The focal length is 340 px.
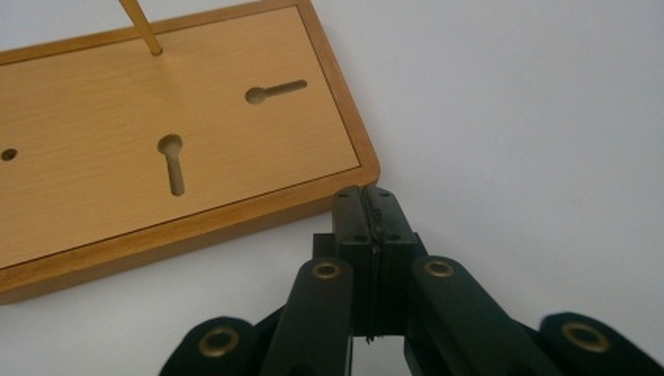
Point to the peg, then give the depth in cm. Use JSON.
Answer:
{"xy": [141, 24], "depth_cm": 16.2}

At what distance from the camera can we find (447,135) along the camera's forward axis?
0.621ft

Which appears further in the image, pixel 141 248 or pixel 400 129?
pixel 400 129

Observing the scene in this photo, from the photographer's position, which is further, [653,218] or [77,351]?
[653,218]

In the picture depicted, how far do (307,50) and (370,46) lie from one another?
0.05 meters

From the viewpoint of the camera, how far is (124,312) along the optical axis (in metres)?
0.15

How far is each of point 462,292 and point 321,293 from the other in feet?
0.09

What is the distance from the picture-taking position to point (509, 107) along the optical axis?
199mm

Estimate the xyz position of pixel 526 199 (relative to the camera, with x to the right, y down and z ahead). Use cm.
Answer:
(10.2, 0.6, 17.7)

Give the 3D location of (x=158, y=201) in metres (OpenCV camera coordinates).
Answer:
(-0.074, 0.006, 0.146)

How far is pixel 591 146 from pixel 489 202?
76mm

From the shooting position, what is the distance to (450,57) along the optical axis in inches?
8.33

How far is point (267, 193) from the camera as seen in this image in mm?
150

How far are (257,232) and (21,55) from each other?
0.15m

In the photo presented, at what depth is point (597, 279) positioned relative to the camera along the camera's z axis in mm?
163

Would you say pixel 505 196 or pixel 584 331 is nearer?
pixel 584 331

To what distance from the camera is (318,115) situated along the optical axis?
0.549 ft

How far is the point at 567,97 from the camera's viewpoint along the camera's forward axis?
8.07 inches
